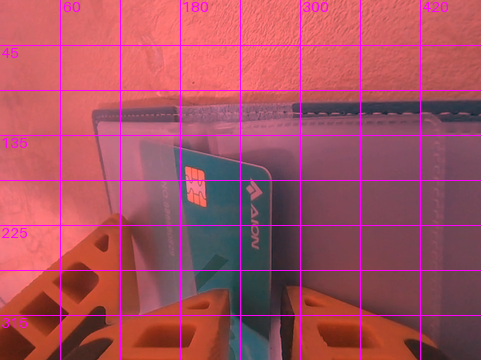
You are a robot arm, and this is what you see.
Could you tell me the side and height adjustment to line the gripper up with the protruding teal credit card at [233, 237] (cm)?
Left by 0.7 centimetres and up by 2.0 centimetres
